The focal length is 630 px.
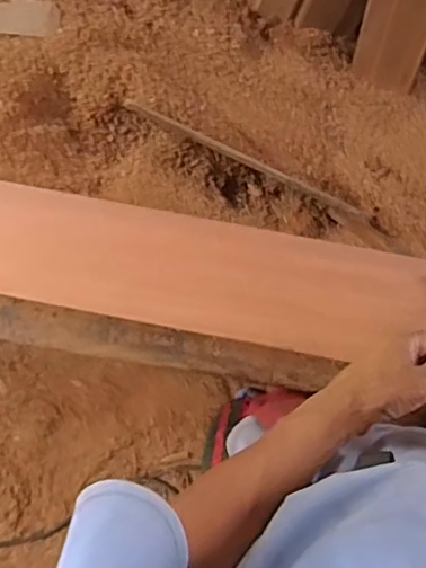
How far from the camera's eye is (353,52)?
40.73 inches

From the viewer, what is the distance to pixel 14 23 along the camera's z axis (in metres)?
0.914

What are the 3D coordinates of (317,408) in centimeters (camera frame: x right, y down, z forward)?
(8.9, 10.1, 54.2)

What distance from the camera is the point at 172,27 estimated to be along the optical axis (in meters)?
0.980

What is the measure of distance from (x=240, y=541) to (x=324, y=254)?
1.125 feet

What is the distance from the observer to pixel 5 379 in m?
1.436

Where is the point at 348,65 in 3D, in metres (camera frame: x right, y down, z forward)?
(0.235, -0.377, 1.036)

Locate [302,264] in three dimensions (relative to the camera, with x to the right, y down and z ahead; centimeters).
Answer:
(10.5, -2.5, 72.7)

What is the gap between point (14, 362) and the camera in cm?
143.9

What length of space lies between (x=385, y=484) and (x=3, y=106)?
730 mm

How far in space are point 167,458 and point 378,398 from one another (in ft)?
2.978

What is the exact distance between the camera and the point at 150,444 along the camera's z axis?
139.4 cm

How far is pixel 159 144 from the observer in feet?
3.172

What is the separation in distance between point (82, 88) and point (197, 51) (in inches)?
7.61

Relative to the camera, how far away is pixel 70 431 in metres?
1.414

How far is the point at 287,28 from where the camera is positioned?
1.020 metres
